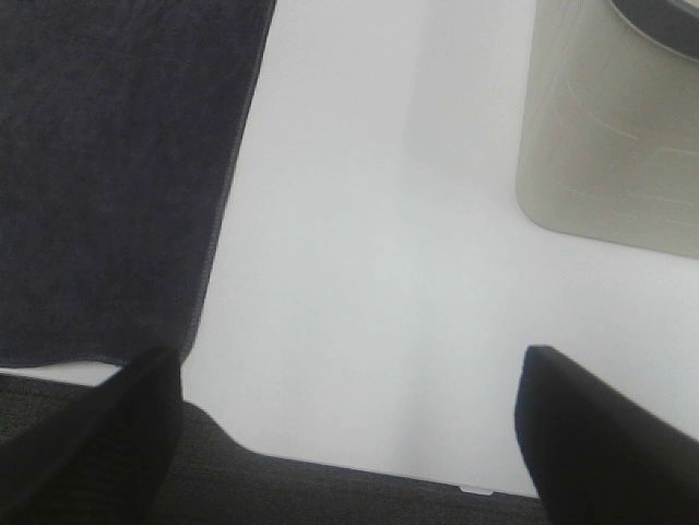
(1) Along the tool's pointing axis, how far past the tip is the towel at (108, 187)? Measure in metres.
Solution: Roughly 0.292 metres
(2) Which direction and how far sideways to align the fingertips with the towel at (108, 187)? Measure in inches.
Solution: 6.7 inches to the left
